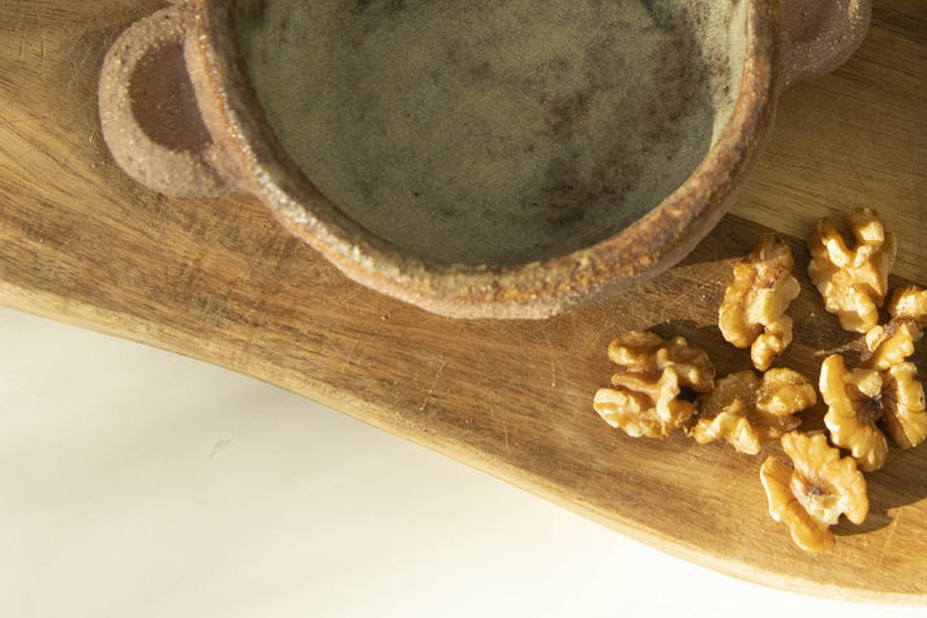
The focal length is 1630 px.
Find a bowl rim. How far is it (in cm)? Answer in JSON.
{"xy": [357, 239], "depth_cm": 29.8}
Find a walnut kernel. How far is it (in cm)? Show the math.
Position in the image: (760, 301)
Edge pixels: (756, 369), (769, 231)
Size in pixels = sqrt((769 - 756)^2 + (369 - 231)^2) = 139 px
True size: about 3.0 cm
Depth = focal length * true size / size in pixels = 1630 * 3.0 / 139 = 35.2 cm
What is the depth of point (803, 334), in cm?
36.8
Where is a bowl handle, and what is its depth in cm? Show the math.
Position in the image: (162, 111)
Edge pixels: (131, 24), (189, 193)
Size in pixels = sqrt((189 - 131)^2 + (193 - 24)^2) = 179 px
True size: about 3.5 cm
Depth = focal length * true size / size in pixels = 1630 * 3.5 / 179 = 31.9 cm
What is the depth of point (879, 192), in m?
0.373
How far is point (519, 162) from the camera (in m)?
0.363
